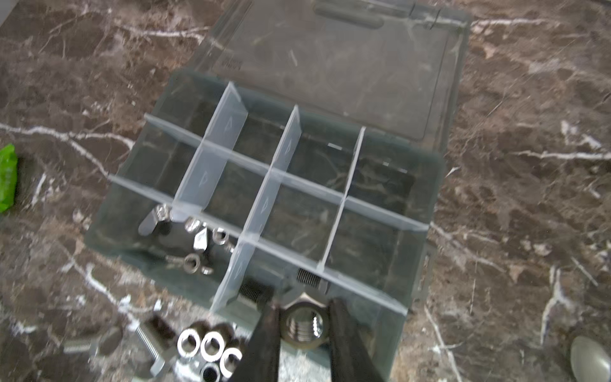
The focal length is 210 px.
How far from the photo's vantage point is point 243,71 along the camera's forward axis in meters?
0.29

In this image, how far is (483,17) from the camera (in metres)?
0.28

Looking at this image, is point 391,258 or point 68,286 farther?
point 68,286

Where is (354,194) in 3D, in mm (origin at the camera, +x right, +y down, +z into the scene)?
(55, 6, 243)

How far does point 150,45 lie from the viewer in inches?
12.25

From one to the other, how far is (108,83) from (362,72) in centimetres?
35.3

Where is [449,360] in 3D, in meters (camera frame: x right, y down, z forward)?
(0.137, 0.154, 0.205)

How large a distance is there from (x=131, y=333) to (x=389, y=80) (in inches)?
15.90

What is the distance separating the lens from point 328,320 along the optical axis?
8.9 cm

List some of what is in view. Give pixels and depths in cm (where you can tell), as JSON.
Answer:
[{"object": "hex nut", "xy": [304, 325], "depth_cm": 9.3}, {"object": "box", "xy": [426, 238]}, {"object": "loose nuts", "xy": [206, 347], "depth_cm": 21.4}, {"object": "marble table", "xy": [512, 231], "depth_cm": 22.4}]

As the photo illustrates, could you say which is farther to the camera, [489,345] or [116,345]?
[116,345]

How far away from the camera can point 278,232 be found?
0.787 feet

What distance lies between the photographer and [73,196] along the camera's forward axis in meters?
0.27

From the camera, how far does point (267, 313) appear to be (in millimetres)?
83

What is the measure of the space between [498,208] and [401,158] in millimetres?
118

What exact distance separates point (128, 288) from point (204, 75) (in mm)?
240

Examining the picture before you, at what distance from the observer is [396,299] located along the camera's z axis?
0.620ft
